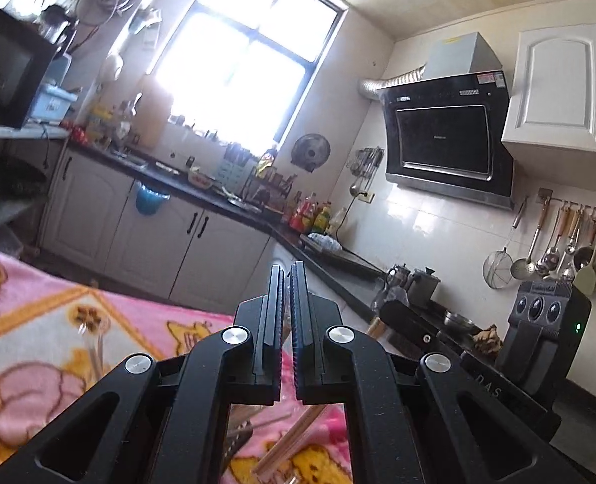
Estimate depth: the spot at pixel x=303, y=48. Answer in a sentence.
That's 219 centimetres.
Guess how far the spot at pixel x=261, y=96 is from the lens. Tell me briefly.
217 centimetres or so.
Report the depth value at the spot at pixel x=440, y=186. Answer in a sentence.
The spot at pixel x=440, y=186 sits about 145 centimetres away.
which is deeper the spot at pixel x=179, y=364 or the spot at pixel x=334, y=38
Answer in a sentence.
The spot at pixel x=334, y=38 is farther.
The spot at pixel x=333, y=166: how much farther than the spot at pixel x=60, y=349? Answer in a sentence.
The spot at pixel x=333, y=166 sits 202 centimetres further back.
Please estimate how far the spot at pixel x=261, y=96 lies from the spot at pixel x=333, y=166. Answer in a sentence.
I get 79 centimetres.
